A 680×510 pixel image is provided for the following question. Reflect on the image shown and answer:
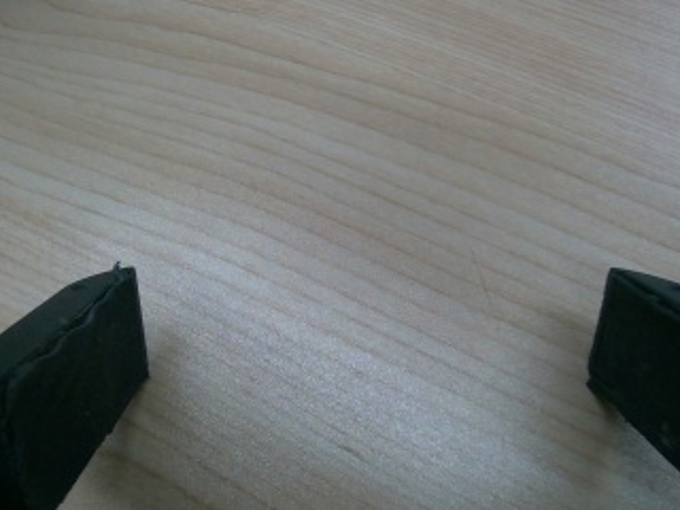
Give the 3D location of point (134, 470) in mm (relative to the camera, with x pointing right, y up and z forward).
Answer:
(-40, -42, 88)

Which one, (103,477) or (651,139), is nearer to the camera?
(103,477)

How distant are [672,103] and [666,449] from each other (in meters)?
0.104

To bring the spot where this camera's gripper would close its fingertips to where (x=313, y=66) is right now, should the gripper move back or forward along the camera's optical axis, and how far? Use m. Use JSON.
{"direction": "forward", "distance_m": 0.023}

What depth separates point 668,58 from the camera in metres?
0.140

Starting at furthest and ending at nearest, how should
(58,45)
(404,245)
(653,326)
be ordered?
(58,45) > (404,245) > (653,326)

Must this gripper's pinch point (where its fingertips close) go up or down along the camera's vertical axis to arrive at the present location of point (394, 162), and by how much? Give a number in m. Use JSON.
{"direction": "up", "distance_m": 0.031}

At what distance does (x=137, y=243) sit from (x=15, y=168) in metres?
0.042

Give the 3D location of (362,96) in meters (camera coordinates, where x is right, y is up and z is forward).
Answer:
(0.006, 0.045, 0.131)

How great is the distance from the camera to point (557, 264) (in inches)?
4.28

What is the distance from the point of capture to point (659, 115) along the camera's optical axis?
0.130 m

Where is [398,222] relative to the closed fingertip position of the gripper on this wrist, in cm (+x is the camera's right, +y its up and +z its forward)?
(0.9, 1.4, 0.1)

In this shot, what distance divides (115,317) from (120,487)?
3.9cm

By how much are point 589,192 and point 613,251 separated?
17mm

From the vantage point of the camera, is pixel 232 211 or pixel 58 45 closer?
pixel 232 211

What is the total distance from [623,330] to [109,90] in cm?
13.9

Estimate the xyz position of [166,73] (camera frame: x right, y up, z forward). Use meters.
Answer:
(-0.051, 0.054, 0.134)

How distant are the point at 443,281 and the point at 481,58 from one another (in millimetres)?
75

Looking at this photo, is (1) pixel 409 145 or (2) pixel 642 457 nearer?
(2) pixel 642 457

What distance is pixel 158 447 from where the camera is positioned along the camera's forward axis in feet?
0.294

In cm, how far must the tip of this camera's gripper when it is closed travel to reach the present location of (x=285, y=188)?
3.1

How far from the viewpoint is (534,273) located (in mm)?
108

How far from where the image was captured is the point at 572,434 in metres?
0.093

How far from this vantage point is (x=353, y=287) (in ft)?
0.345

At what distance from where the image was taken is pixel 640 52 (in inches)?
5.57

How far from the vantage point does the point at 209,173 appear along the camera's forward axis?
0.118 m

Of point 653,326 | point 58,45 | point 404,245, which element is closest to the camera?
point 653,326
